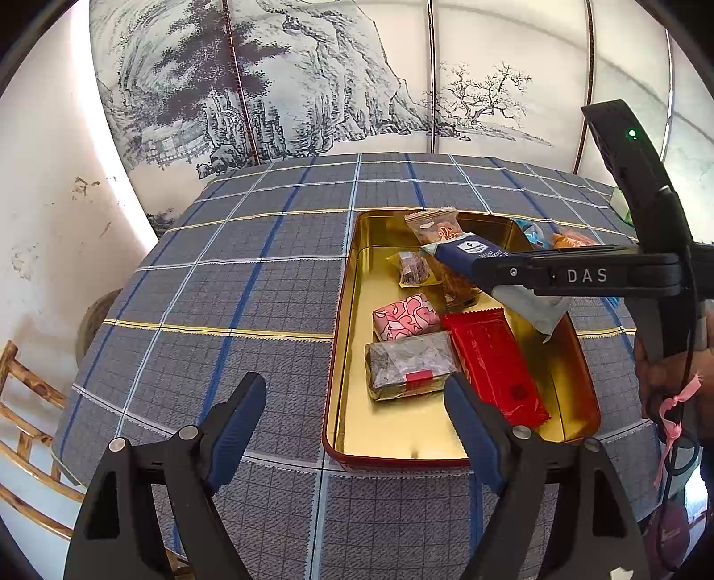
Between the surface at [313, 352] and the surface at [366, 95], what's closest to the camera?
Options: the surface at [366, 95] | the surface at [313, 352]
the surface at [313, 352]
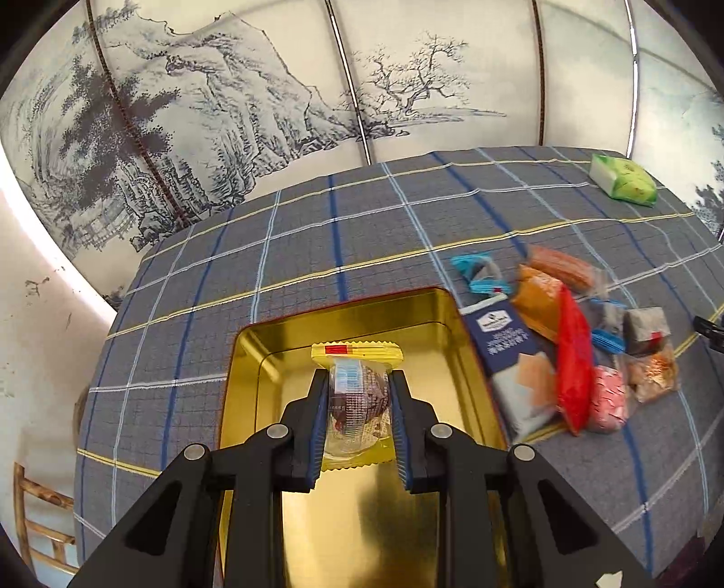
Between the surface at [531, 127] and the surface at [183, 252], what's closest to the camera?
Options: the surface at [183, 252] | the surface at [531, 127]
the surface at [183, 252]
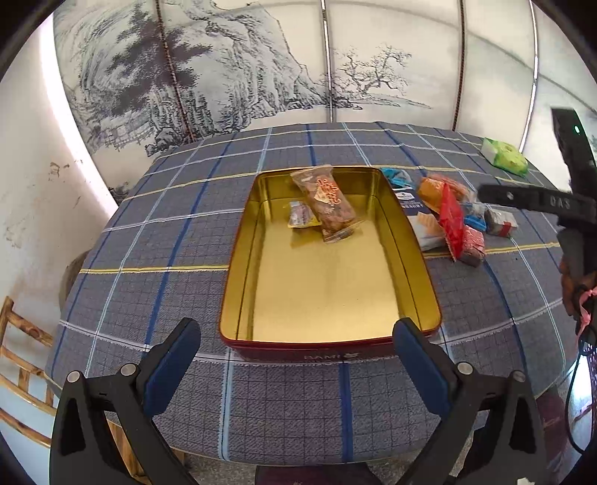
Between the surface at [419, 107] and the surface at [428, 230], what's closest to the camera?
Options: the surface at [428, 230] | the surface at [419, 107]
the surface at [428, 230]
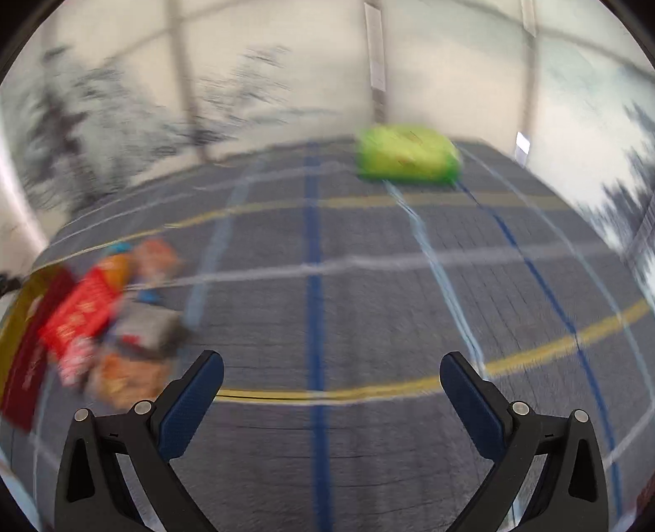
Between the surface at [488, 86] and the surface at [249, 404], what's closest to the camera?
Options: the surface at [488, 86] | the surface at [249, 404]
the surface at [249, 404]
